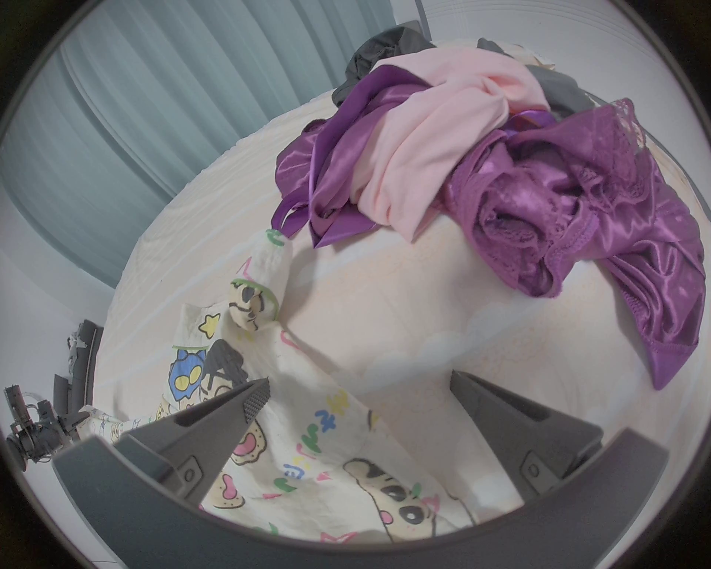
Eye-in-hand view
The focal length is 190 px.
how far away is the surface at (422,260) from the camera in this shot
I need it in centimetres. 10.8 cm
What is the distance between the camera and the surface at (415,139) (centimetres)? 7.5 cm
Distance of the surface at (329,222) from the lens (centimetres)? 10.9 cm
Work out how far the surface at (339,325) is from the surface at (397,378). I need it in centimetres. 4.2 cm
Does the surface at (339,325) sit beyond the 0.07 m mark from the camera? Yes
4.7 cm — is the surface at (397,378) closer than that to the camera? No
